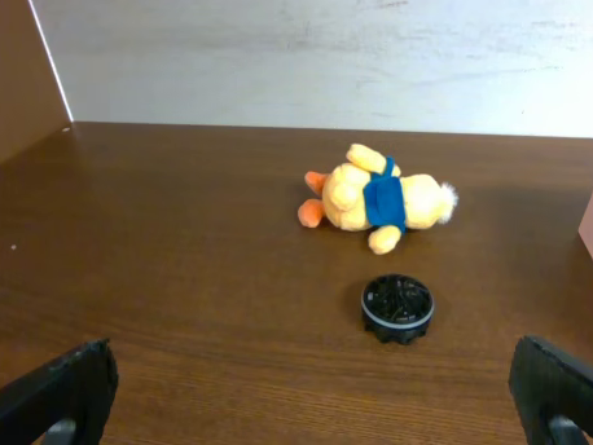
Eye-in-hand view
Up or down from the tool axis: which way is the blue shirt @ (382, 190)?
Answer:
Down.
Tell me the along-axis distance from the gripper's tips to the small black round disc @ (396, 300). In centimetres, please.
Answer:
Approximately 17.6 centimetres.
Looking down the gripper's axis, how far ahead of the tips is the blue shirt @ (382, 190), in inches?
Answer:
Approximately 10.8 inches.
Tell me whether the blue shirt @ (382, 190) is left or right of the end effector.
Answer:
Right.
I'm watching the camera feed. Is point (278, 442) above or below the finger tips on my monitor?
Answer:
Below.
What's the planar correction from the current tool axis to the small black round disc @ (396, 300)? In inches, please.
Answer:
Right: 2.3 inches, down: 4.7 inches.
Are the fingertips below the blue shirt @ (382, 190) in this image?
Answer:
Yes.
